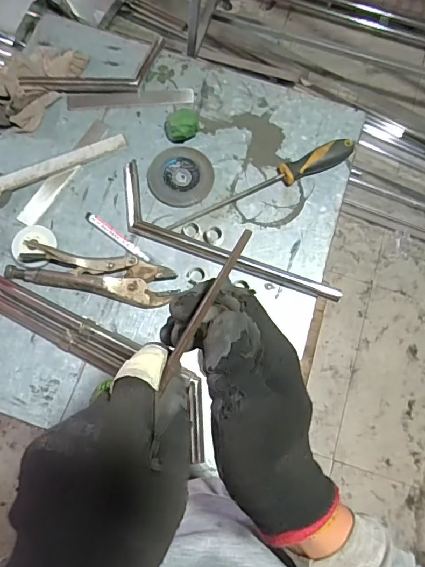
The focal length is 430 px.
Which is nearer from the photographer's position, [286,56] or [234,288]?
[234,288]

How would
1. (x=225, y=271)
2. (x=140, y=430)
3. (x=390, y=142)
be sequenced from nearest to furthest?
(x=140, y=430)
(x=225, y=271)
(x=390, y=142)

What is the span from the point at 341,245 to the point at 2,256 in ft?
4.14

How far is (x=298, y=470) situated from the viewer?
26.5cm

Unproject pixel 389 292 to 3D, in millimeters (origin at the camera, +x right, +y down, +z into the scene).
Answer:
(641, 34, 1562)

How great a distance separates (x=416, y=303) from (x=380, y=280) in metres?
0.15

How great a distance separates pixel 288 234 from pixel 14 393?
1.395 feet

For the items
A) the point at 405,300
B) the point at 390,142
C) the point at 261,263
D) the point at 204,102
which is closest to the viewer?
the point at 261,263

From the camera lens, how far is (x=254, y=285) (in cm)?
59.7

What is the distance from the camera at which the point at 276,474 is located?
251 mm

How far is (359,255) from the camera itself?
5.214ft

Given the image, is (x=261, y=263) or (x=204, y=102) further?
(x=204, y=102)

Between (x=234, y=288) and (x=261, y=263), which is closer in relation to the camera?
(x=234, y=288)

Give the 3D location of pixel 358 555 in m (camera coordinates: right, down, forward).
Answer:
(0.092, 0.172, 0.272)

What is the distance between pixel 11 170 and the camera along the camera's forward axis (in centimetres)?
62.7

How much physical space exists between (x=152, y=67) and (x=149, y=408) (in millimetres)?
614

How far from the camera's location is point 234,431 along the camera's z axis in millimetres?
249

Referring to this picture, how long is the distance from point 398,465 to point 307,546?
4.214ft

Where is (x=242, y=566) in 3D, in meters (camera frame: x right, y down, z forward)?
(0.022, 0.204, 0.311)

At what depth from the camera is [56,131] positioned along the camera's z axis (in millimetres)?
658

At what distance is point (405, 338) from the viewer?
151.0cm

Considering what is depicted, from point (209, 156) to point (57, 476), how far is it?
1.715ft

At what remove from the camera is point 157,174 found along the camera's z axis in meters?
0.64
